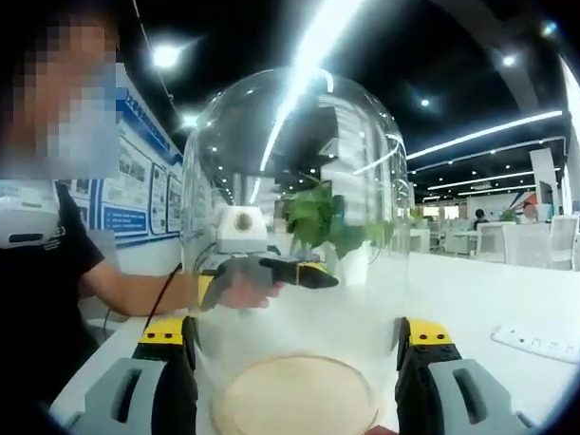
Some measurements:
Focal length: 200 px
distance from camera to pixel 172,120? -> I'd say 279.8 centimeters.
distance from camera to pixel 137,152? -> I'd say 192.0 centimeters.
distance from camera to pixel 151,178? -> I'd say 246.1 centimeters.
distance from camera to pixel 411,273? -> I'd say 59.7 centimeters.
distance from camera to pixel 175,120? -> I'd say 287.1 centimeters.
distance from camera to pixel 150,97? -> I'd say 192.4 centimeters.
